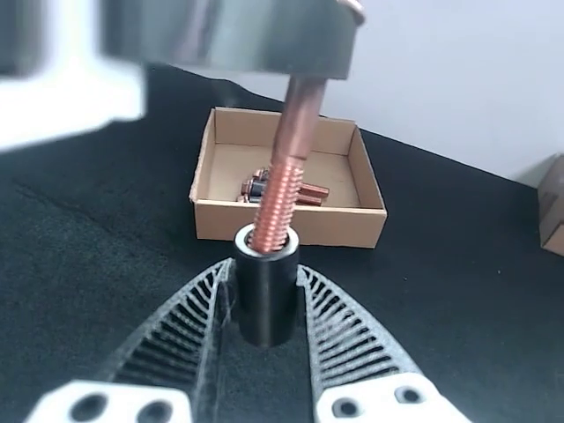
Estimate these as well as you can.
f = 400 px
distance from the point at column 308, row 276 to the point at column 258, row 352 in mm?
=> 167
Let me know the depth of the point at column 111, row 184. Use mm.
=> 374
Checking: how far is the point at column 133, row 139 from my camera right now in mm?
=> 436
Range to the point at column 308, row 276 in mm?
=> 122
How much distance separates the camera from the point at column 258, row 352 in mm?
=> 268
